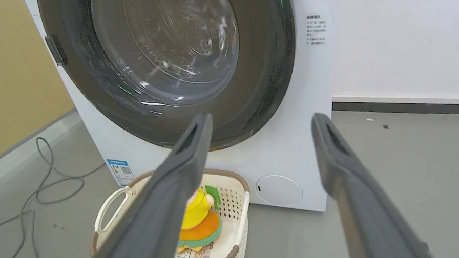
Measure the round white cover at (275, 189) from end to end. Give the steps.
Real size: about 11.5 cm
Endpoints: (255, 186), (302, 194)
Size in pixels = sqrt((302 - 255)^2 + (194 - 186)^2) = 48 px
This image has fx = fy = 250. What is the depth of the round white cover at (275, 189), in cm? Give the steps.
Depth = focal length * real size / size in pixels = 250 * 11.5 / 48 = 59.9 cm
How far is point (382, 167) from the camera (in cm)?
76.2
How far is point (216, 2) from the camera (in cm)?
44.5
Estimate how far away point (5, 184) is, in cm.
89.7
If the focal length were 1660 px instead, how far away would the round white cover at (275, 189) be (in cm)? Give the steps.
Depth = focal length * real size / size in pixels = 1660 * 11.5 / 48 = 397.7 cm
